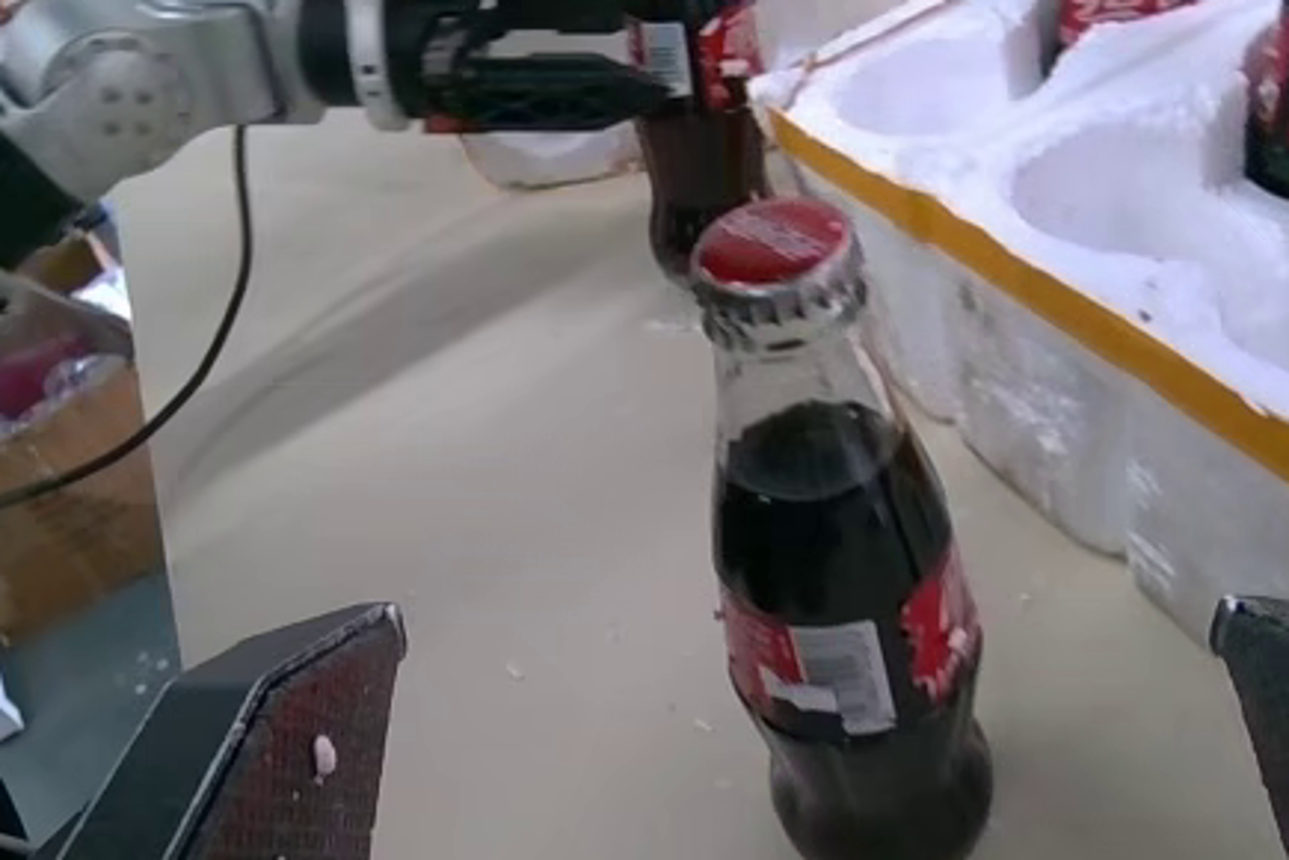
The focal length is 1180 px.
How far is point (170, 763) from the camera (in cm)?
6.9
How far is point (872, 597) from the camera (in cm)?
22.5
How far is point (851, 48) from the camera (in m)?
0.39
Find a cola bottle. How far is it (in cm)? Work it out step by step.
Position in the image: (851, 627)
Endpoints: (722, 577), (947, 514)
Apparent size = √((947 - 722)² + (577 - 514)²) = 234 px
Physical size ≈ 4.6 cm
Depth = focal length · physical size / apparent size = 1180 · 4.6 / 234 = 23.2 cm
